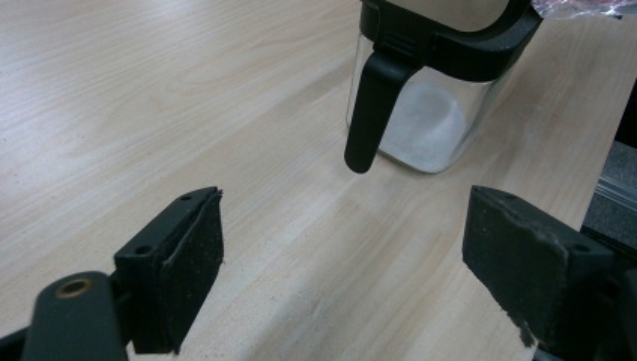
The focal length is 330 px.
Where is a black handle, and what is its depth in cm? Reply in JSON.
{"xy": [385, 74], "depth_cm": 13.2}
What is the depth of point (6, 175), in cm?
17.5
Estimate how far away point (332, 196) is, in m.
0.18
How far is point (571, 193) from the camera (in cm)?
19.6
